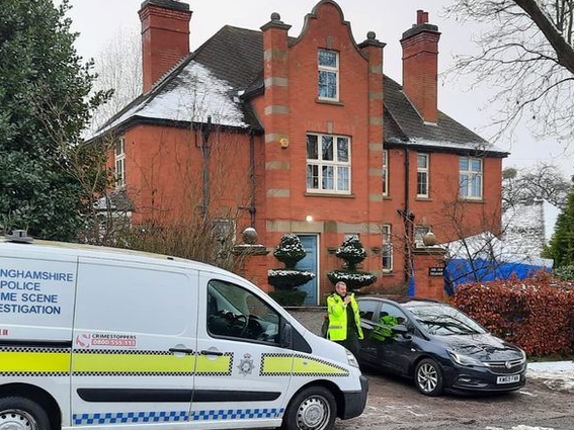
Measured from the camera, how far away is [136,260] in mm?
6662

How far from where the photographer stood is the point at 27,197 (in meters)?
11.4

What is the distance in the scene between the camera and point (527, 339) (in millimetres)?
13249

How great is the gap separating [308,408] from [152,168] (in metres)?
12.4

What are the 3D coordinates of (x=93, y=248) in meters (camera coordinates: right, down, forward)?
(-1.94, 0.33, 6.90)

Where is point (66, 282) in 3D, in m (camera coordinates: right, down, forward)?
(-2.02, 0.62, 6.33)

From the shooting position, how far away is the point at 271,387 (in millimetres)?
7144

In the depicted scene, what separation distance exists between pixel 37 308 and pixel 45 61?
279 inches

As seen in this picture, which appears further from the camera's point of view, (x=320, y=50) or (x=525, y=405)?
(x=320, y=50)

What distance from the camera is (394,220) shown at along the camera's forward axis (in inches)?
1016

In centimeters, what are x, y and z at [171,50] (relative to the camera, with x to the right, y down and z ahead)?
(-451, -650, 2639)

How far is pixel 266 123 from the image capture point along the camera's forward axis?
74.2ft

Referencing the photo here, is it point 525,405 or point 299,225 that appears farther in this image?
point 299,225

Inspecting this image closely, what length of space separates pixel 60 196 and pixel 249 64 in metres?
16.0

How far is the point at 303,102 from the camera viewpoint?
22.9 m

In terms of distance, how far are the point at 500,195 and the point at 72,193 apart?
67.9ft

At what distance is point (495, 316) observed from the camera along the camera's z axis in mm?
13078

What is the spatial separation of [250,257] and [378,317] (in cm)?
583

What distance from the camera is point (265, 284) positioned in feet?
61.1

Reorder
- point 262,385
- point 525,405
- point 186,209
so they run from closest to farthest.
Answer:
point 262,385
point 525,405
point 186,209

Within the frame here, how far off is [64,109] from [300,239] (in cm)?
1187

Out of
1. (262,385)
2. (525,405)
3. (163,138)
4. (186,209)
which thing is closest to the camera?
(262,385)
